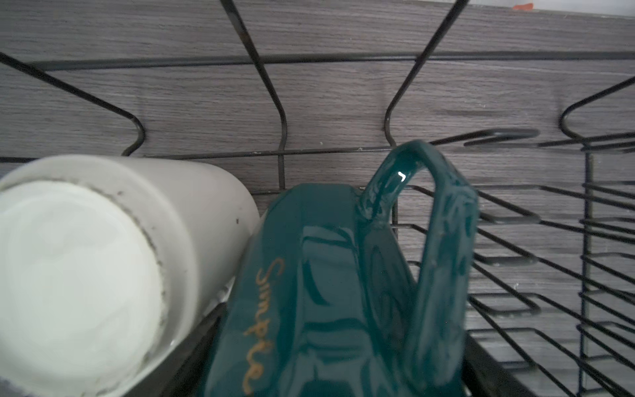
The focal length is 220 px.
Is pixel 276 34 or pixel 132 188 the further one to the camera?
pixel 276 34

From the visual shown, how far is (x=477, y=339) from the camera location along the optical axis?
0.18 m

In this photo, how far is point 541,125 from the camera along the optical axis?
0.18m

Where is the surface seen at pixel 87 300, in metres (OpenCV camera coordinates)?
(-0.075, 0.033, 0.070)

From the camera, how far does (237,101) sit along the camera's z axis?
17.4 centimetres

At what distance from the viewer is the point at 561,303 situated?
189mm

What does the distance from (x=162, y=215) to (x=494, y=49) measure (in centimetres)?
24.6

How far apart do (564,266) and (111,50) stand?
400 mm

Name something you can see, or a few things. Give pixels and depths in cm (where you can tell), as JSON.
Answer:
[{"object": "white mug", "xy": [86, 275], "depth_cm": 7.0}, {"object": "teal mug", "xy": [326, 292]}]

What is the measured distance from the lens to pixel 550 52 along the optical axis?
17.8 cm

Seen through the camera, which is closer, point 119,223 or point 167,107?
point 119,223

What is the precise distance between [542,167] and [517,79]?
7.0cm

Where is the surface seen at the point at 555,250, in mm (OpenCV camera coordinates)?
(194, 47, 185)

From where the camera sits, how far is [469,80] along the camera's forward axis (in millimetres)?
177

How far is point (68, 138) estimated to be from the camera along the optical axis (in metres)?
0.17

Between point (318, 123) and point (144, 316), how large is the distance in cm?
14.7

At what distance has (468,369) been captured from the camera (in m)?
0.06
